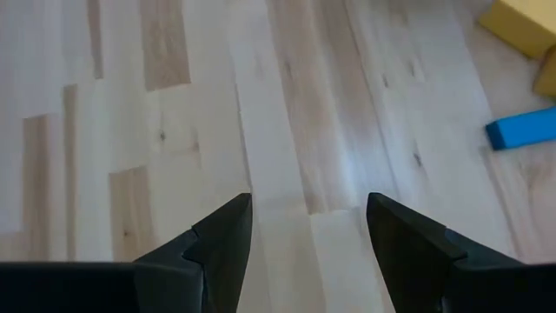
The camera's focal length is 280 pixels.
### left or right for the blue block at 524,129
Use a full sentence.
The blue block at 524,129 is positioned to the gripper's right.

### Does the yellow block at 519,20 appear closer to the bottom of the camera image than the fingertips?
No.

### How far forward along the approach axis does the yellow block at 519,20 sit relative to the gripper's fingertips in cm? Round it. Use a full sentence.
The approach depth from the fingertips to the yellow block at 519,20 is about 16 centimeters.

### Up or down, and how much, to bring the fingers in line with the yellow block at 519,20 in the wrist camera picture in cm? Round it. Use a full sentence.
Looking through the wrist camera, the vertical separation between the gripper's forward line and the yellow block at 519,20 is 8 centimeters up.

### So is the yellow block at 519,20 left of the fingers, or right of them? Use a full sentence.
With respect to the fingers, the yellow block at 519,20 is located on the right.

